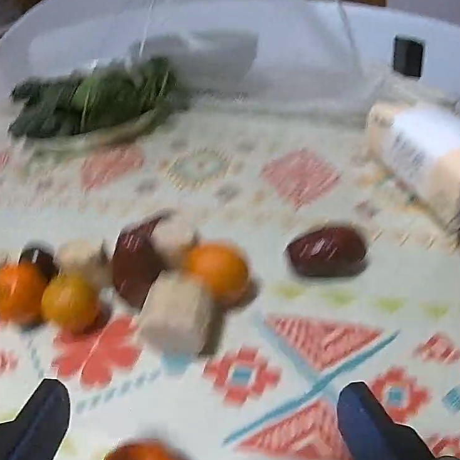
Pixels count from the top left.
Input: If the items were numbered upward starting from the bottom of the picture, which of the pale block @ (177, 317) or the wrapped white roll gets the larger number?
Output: the wrapped white roll
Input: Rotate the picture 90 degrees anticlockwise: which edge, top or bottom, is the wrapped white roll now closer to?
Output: top
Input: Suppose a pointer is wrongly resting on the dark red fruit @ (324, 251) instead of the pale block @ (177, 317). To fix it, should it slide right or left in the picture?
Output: left
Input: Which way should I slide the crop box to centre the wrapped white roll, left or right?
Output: right
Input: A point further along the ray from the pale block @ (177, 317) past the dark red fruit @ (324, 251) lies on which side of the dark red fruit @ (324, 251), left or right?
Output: right
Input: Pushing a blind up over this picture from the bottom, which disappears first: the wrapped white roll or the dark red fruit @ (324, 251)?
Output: the dark red fruit
